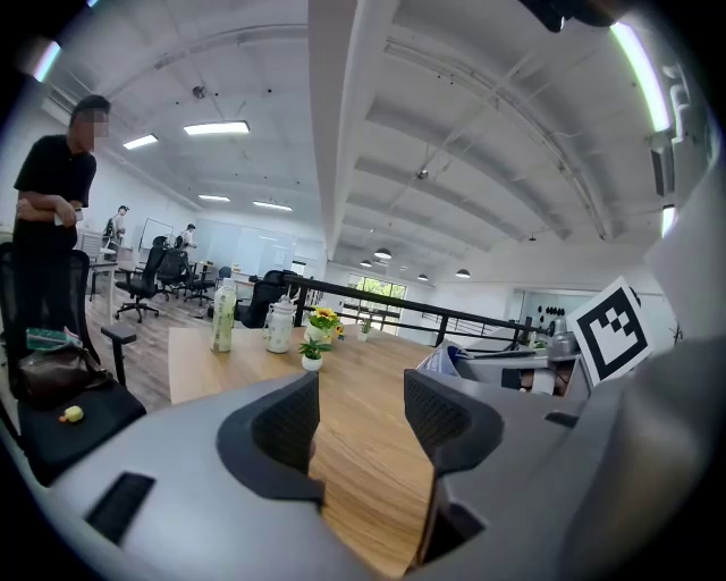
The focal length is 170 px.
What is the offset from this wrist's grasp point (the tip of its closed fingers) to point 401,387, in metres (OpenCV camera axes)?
(0.111, 0.251, 0.377)

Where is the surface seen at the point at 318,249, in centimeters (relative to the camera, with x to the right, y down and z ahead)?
(-146.4, -135.1, 542.2)

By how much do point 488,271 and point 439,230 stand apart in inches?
95.06

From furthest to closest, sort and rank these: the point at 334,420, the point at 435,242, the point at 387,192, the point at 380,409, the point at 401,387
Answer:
the point at 435,242, the point at 387,192, the point at 401,387, the point at 380,409, the point at 334,420

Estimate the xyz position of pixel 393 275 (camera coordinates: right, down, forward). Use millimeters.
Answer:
(1088, -547, 6116)

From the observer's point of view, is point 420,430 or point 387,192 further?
point 387,192

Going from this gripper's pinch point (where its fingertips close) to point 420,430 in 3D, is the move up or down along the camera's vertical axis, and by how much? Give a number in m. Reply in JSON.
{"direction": "down", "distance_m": 0.021}

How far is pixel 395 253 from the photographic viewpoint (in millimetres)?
6161

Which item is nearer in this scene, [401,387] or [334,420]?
[334,420]

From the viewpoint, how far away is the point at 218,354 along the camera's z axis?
0.387 m

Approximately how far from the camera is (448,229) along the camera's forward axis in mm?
4800

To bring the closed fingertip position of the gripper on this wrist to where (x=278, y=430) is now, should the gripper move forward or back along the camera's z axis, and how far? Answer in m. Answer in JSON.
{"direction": "back", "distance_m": 0.056}

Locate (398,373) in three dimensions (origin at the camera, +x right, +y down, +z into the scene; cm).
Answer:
(13.0, 30.5, 58.1)

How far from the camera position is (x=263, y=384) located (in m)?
0.068

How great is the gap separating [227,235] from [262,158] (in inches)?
102.14

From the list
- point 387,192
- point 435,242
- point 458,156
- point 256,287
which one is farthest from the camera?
point 435,242

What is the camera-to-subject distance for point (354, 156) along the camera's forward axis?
2922mm

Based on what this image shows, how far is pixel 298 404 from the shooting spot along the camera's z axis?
6.9 centimetres

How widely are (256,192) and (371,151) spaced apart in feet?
12.714

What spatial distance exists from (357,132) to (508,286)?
20.906 feet

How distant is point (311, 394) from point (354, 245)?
20.716 ft

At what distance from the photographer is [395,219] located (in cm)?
494.4

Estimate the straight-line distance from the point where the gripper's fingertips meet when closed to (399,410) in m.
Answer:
0.365

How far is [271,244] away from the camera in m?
4.753

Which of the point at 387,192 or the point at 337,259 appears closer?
the point at 387,192

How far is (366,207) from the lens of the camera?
4481 millimetres

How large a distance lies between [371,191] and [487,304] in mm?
5255
